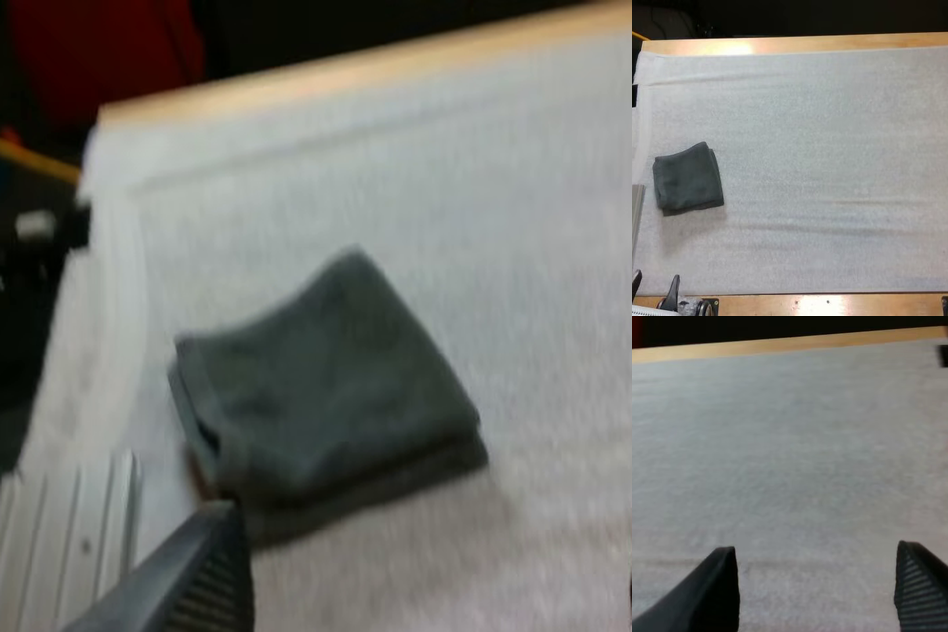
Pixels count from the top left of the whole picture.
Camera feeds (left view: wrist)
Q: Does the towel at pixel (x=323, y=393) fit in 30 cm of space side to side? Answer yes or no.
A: Yes
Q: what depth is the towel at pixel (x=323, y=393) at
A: Roughly 47.7 cm
